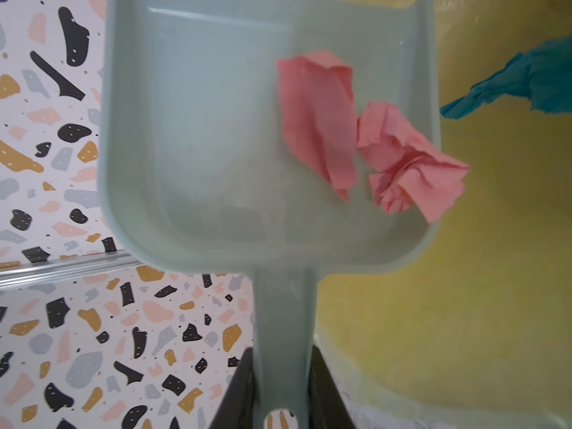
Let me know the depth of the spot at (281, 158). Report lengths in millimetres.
101
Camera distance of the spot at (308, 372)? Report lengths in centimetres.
7.7
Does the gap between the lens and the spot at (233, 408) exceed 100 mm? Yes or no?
no
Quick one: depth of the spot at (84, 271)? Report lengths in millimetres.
530
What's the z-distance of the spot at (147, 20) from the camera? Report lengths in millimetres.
95
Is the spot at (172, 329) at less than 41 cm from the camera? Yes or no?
no
